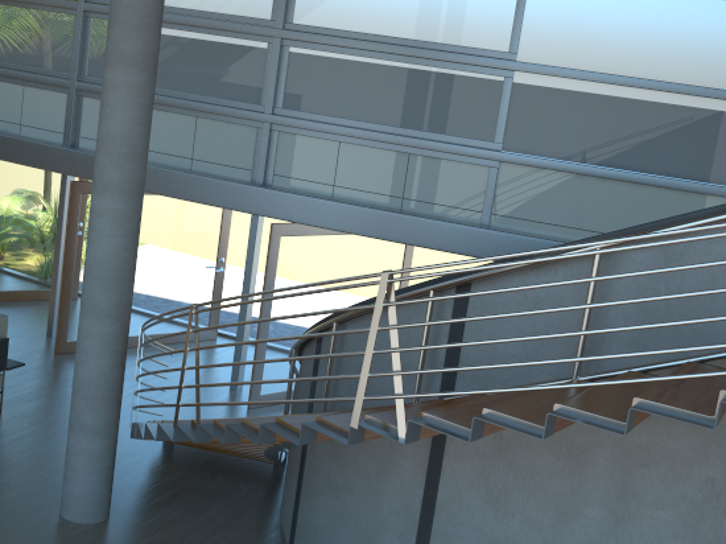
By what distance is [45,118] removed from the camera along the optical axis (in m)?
13.5

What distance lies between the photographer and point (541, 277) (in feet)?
21.6

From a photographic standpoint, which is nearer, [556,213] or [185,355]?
[185,355]

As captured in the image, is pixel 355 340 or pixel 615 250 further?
pixel 355 340

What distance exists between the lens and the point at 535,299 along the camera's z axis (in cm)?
662

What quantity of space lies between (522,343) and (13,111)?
8970 millimetres

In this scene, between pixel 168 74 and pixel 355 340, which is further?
pixel 168 74

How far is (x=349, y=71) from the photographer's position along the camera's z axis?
11.9 meters

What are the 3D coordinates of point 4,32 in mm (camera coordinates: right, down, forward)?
(-4232, -2829, 13710)

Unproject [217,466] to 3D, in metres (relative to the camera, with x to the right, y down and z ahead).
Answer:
(-1.31, 1.74, 10.45)

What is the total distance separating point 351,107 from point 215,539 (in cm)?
489

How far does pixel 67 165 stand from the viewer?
13.1 m

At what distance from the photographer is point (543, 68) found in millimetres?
11242

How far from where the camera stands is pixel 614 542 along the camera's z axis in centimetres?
642

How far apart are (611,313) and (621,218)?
517 cm

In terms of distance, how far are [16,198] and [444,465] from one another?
939 cm

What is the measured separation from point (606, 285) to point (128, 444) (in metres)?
5.75

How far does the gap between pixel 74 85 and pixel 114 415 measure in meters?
5.60

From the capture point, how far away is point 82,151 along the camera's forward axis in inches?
511

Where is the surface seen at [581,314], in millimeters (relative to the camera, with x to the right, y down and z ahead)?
(1192, 234, 6429)

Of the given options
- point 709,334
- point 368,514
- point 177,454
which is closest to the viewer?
point 709,334

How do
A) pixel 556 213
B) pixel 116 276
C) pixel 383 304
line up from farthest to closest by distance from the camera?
pixel 556 213, pixel 116 276, pixel 383 304

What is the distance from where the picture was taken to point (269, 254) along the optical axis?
1188cm
